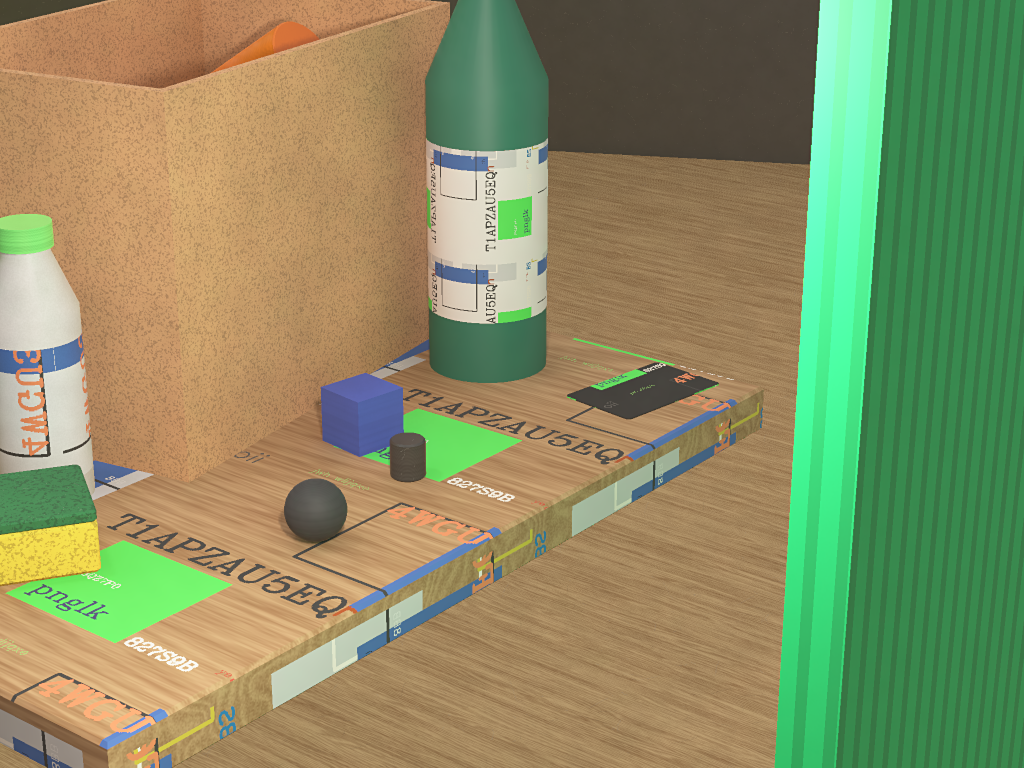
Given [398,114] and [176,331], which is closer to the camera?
[176,331]

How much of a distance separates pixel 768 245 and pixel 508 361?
274.1cm

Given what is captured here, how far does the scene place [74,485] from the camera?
96.7cm

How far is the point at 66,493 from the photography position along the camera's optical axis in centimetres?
95.8

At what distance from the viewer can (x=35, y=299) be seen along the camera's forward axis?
982 mm

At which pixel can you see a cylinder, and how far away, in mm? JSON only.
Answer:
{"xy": [407, 457], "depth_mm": 1048}

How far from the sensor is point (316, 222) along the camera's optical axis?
112.5 centimetres

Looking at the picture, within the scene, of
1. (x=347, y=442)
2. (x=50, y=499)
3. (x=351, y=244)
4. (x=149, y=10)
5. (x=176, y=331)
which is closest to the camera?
(x=50, y=499)

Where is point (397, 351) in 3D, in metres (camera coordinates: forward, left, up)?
(1.239, 0.075, 0.021)

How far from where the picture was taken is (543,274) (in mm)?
1197

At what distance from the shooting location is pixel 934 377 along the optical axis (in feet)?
1.77

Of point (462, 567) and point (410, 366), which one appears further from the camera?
point (410, 366)

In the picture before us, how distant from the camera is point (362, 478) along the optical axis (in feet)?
3.48

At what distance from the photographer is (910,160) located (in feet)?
1.63

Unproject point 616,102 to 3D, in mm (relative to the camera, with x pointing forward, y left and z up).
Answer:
(4522, -249, 672)

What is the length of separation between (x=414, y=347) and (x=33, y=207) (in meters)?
0.30

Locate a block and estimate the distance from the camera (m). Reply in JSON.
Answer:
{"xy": [361, 413], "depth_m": 1.080}

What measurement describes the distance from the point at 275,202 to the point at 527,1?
11.463ft

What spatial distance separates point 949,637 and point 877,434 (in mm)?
108
